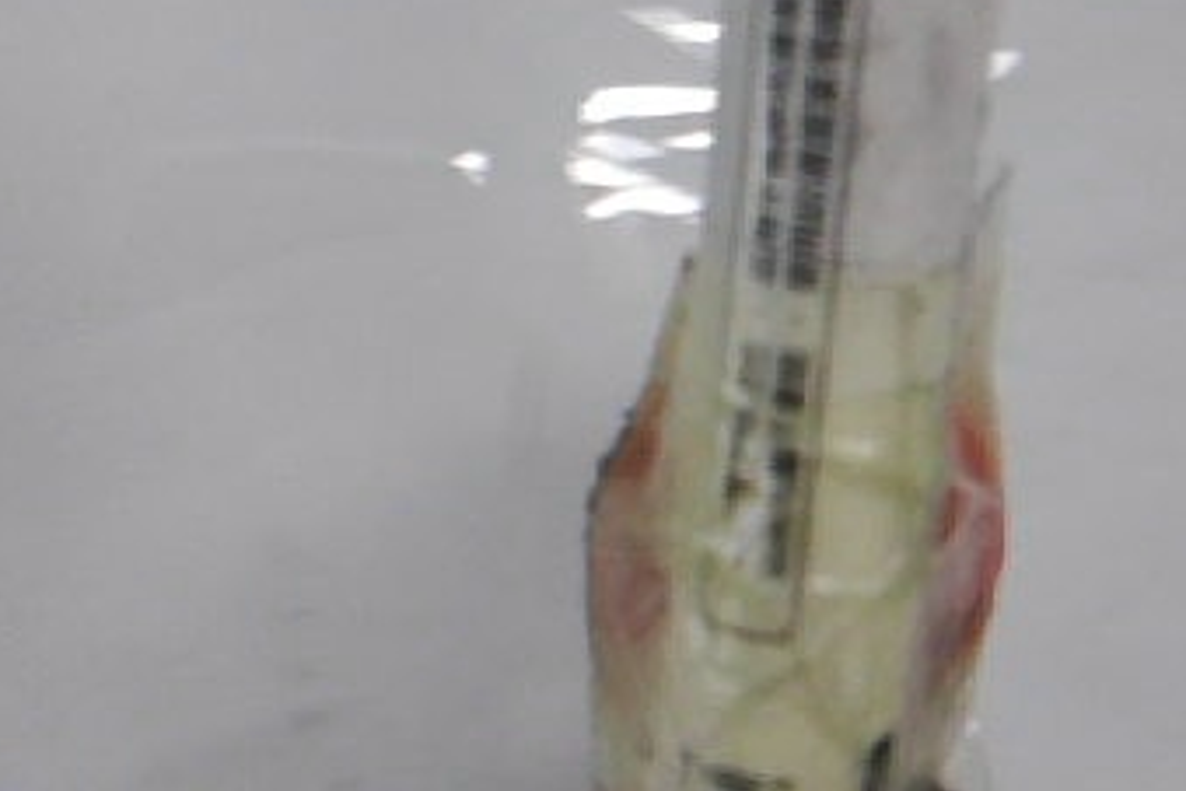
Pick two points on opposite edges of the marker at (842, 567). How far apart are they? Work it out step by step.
Real span ≈ 2.8 cm
Endpoints: (591, 559), (996, 573)
Apparent span = √((996 − 591)² + (573 − 559)²) = 405 px
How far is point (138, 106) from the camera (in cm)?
16.4
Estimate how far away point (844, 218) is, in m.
0.09
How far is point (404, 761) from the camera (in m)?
0.18
